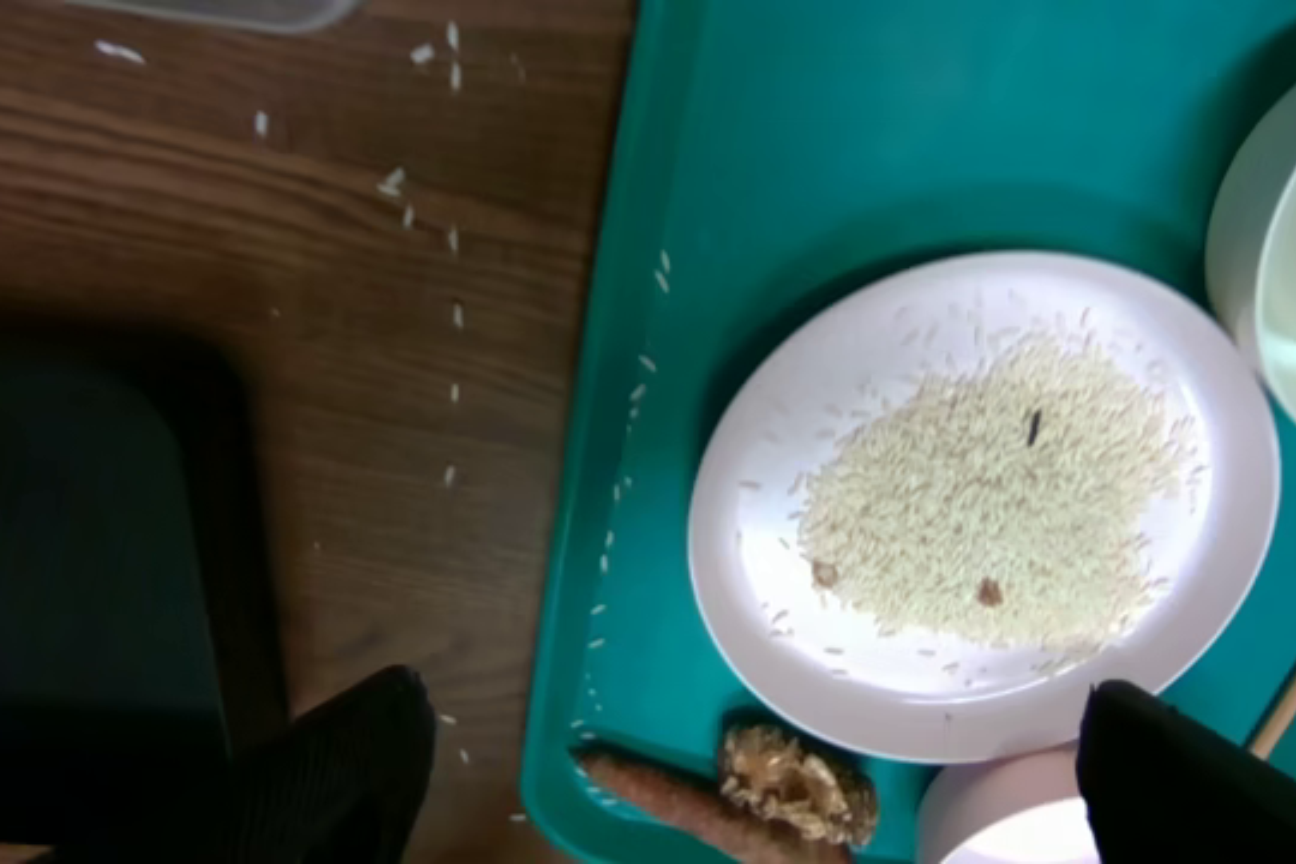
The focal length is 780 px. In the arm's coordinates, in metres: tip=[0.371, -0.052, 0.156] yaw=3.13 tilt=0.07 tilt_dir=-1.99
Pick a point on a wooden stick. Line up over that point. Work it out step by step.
Wooden stick: at (1292, 699)
Going straight down, the gripper lands at: (742, 346)
Offset right in the picture: about 0.213 m
Offset up in the picture: about -0.140 m
Picture right, in the arm's axes = (cos(yaw), sin(yaw)) = (cos(3.13), sin(3.13)) = (-1.000, 0.012)
Picture up, in the arm's axes = (-sin(yaw), cos(yaw)) = (-0.012, -1.000)
Move = offset right * picture right + offset up * picture up = 0.213 * (-1.000, 0.012) + (-0.140) * (-0.012, -1.000) = (-0.211, 0.143) m
Target = tip + move = (0.371, -0.052) + (-0.211, 0.143) = (0.160, 0.091) m
Distance to move = sqrt((-0.211)^2 + 0.143^2) = 0.255 m
Lined up before moving (within 0.02 m)? 0.255 >= 0.02, so no
